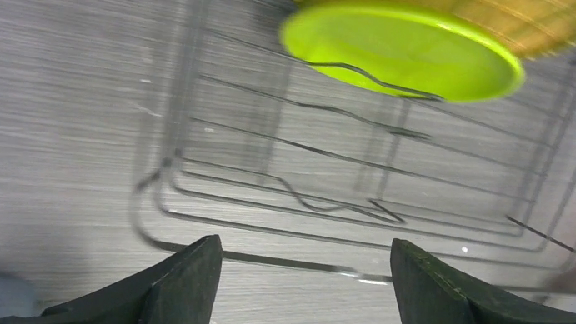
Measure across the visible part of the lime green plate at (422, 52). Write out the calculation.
Real size ≈ 13.3 cm
Edges: (293, 14), (524, 78)
Apparent size = sqrt((524 - 293)^2 + (78 - 14)^2) = 240 px
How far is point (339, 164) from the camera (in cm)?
32.9
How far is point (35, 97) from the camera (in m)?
0.243
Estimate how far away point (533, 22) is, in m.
0.205
